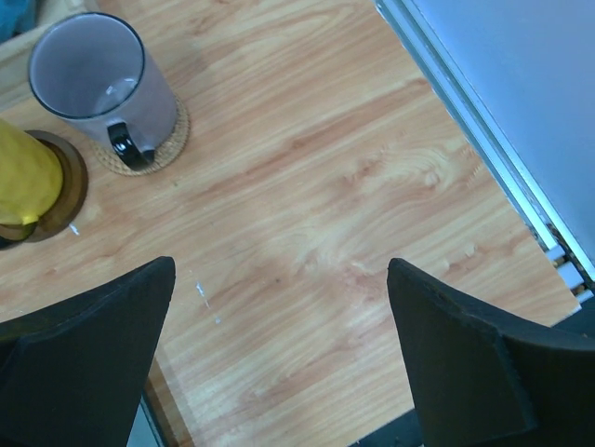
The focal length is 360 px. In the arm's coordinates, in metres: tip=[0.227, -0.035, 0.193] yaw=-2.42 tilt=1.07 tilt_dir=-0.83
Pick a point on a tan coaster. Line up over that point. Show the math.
Tan coaster: pixel (175, 138)
Going straight down, the gripper lands at: (293, 282)
Gap right in the picture ~ -0.114 m
Gap up in the picture ~ 0.138 m
Picture right, in the arm's axes = (cos(yaw), sin(yaw)) = (cos(-2.42), sin(-2.42)) = (-0.751, -0.661)
Picture up, in the arm's axes = (-sin(yaw), cos(yaw)) = (0.661, -0.751)
Move = gap right * picture right + gap up * picture up = -0.114 * (-0.751, -0.661) + 0.138 * (0.661, -0.751) = (0.177, -0.028) m
New position = tip + move = (0.227, -0.035) + (0.177, -0.028) = (0.404, -0.063) m
Distance to move = sqrt(0.177**2 + (-0.028)**2) = 0.179 m
Lined up to begin with (within 0.02 m)? 0.179 >= 0.02, so no
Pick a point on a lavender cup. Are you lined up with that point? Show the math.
Lavender cup: pixel (97, 79)
Going straight down, the gripper lands at: (293, 282)
Gap right in the picture ~ -0.179 m
Gap up in the picture ~ 0.181 m
Picture right, in the arm's axes = (cos(yaw), sin(yaw)) = (cos(-2.42), sin(-2.42)) = (-0.751, -0.661)
Picture up, in the arm's axes = (-sin(yaw), cos(yaw)) = (0.661, -0.751)
Move = gap right * picture right + gap up * picture up = -0.179 * (-0.751, -0.661) + 0.181 * (0.661, -0.751) = (0.254, -0.018) m
New position = tip + move = (0.227, -0.035) + (0.254, -0.018) = (0.481, -0.053) m
Distance to move = sqrt(0.254**2 + (-0.018)**2) = 0.255 m
Lined up (within 0.02 m)? 0.255 >= 0.02, so no
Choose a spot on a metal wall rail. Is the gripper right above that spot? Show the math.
Metal wall rail: pixel (483, 121)
Going straight down, the gripper lands at: (293, 282)
Gap right in the picture ~ 0.194 m
Gap up in the picture ~ 0.162 m
Picture right, in the arm's axes = (cos(yaw), sin(yaw)) = (cos(-2.42), sin(-2.42)) = (-0.751, -0.661)
Picture up, in the arm's axes = (-sin(yaw), cos(yaw)) = (0.661, -0.751)
Move = gap right * picture right + gap up * picture up = 0.194 * (-0.751, -0.661) + 0.162 * (0.661, -0.751) = (-0.039, -0.250) m
New position = tip + move = (0.227, -0.035) + (-0.039, -0.250) = (0.188, -0.285) m
Distance to move = sqrt((-0.039)**2 + (-0.250)**2) = 0.253 m
Lined up (within 0.02 m)? 0.253 >= 0.02, so no
